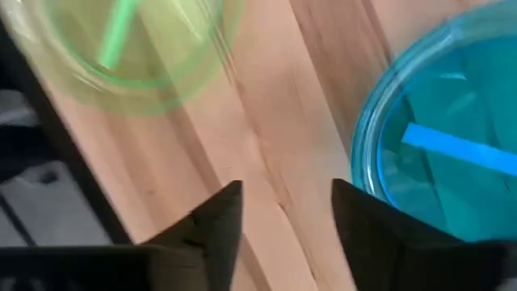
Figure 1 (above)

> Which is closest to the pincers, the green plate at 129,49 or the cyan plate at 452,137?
the cyan plate
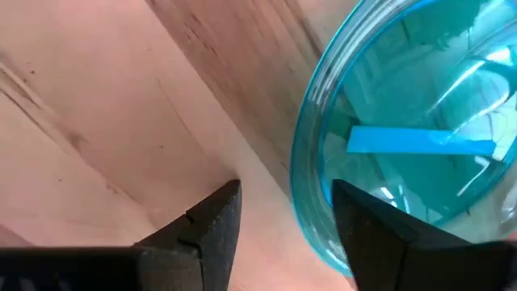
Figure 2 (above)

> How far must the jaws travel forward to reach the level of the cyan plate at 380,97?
0.013 m
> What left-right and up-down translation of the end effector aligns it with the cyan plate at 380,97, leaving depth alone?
right: 0.038 m, then up: 0.037 m
